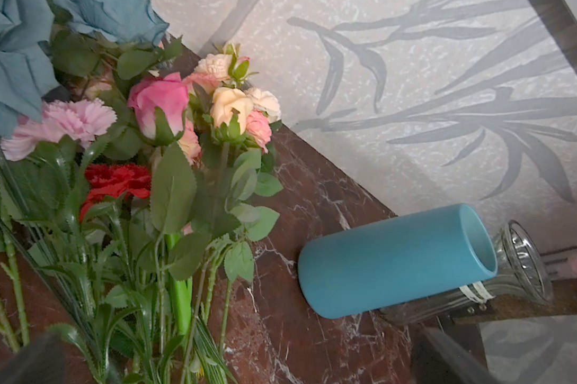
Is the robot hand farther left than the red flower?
No

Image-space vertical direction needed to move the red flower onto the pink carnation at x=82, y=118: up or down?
up

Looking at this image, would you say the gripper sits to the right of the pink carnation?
Yes

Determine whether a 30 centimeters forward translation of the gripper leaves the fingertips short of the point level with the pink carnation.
No

